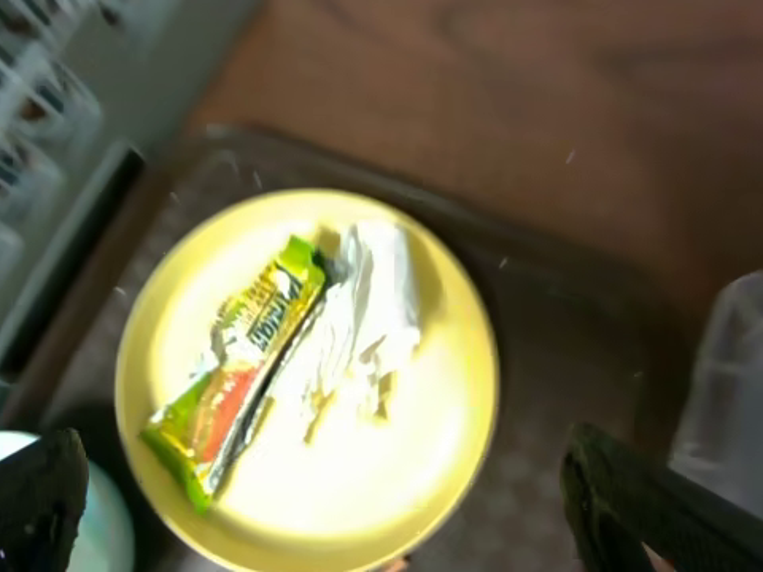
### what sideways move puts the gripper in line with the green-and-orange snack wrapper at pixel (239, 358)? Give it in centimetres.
Around 3.7 centimetres left.

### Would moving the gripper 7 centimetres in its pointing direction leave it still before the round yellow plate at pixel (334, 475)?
Yes

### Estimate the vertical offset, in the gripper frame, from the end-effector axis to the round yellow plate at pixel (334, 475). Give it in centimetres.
You'd move 11.6 centimetres down.

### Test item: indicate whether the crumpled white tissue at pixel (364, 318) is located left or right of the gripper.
I'd say right.

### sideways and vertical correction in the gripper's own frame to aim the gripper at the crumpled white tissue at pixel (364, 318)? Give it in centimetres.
Move 2.3 centimetres right and 4.2 centimetres down.

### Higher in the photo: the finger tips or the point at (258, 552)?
In the photo, the finger tips appear higher than the point at (258, 552).

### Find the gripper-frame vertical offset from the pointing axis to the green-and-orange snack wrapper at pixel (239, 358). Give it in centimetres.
It's 6.8 centimetres down in the gripper's frame.

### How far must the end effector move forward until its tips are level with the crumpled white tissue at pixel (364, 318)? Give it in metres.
It's 0.138 metres.

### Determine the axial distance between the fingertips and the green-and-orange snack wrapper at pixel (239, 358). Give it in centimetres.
Approx. 14.4 centimetres.

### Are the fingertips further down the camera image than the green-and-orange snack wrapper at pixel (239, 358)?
Yes.

